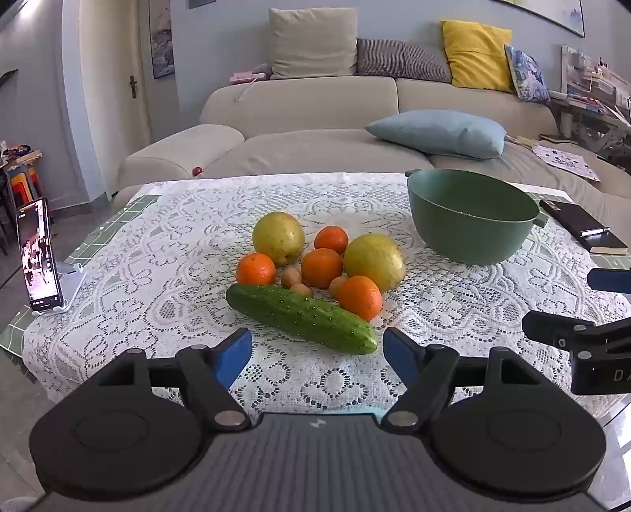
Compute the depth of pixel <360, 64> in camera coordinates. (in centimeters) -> I'd say 122.8 centimetres.
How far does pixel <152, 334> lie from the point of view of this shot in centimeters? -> That's 28.0 centimetres.
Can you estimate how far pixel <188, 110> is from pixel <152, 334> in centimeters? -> About 167.4 centimetres apart.
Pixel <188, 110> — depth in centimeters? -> Roughly 148.2 centimetres.
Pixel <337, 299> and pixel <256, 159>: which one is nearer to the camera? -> The nearer one is pixel <337, 299>.
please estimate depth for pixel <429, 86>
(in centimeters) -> It's about 118.6 centimetres away.
